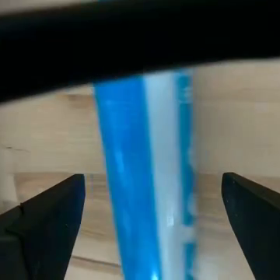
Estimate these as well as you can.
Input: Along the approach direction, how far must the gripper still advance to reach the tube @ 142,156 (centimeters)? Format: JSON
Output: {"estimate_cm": 2.2}
